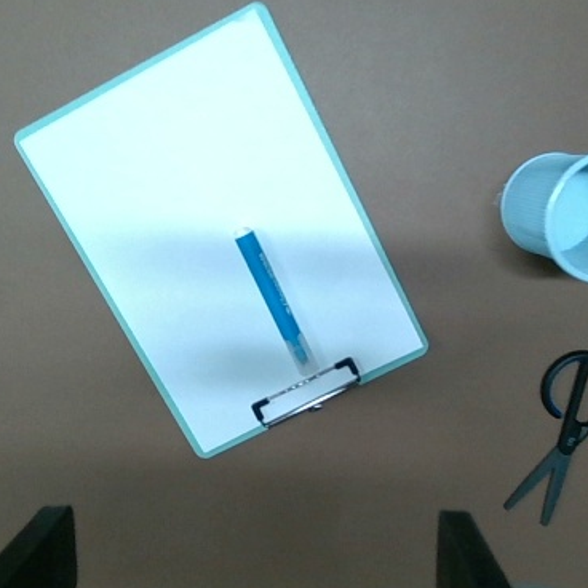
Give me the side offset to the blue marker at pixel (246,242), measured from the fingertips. 0.030 m left
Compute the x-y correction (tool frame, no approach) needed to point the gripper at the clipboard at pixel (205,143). 0.062 m left and 0.146 m up
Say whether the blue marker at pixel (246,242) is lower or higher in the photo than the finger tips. higher
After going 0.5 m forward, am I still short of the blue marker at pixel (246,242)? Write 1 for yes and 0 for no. 0
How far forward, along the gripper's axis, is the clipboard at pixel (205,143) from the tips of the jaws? 0.341 m
